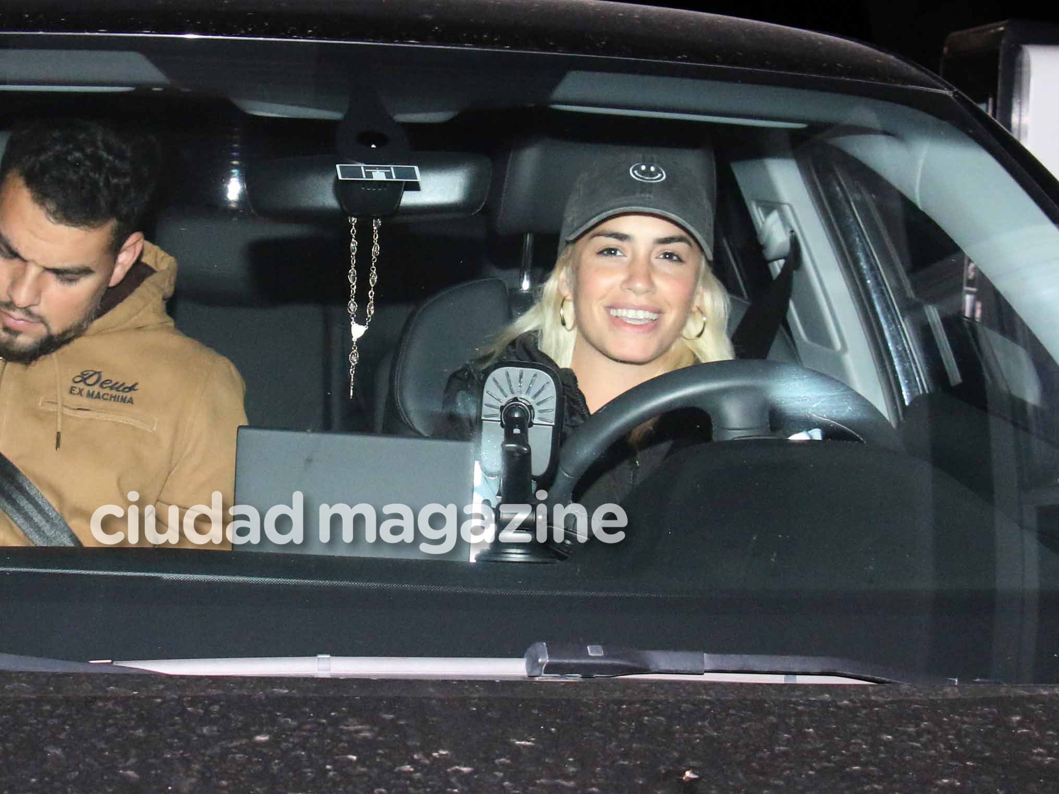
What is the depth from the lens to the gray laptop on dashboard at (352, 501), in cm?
166.0
